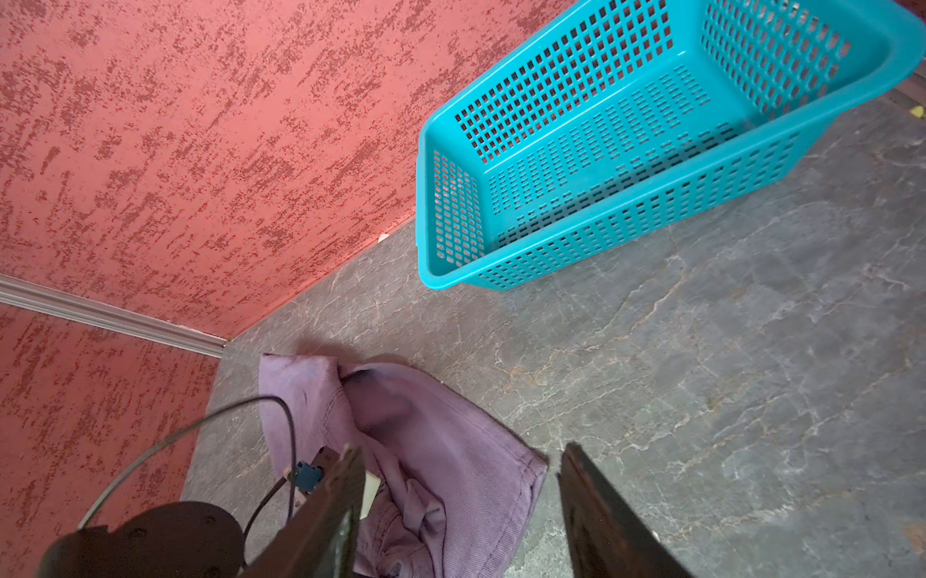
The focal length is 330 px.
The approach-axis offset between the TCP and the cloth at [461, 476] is 15.3 cm.
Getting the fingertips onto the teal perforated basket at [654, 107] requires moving 22.2 cm right, 9.2 cm up and 35.6 cm forward.
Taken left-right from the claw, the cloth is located 0.2 cm right.
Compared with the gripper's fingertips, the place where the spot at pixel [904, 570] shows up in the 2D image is lower.
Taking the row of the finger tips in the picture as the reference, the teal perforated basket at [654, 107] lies above it.
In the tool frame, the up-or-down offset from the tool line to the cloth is 22.6 cm down.
